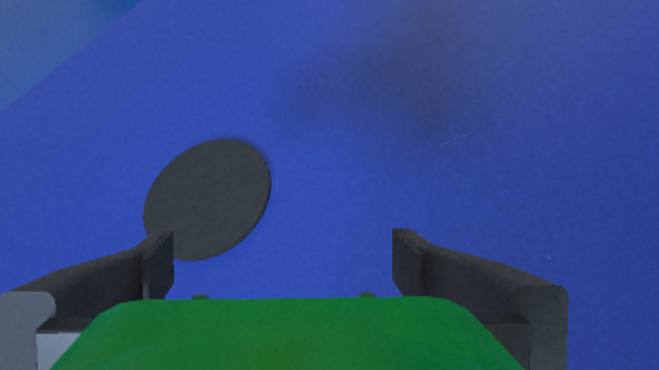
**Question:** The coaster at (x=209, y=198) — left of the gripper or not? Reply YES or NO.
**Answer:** YES

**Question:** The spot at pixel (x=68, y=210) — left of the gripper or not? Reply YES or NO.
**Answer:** YES

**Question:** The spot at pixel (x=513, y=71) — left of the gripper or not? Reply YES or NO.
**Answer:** NO

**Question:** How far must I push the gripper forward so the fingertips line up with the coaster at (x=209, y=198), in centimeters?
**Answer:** 13.1 cm

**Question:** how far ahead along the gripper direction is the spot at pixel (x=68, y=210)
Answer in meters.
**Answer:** 0.166 m

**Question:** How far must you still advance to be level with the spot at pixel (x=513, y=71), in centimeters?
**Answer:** 13.4 cm

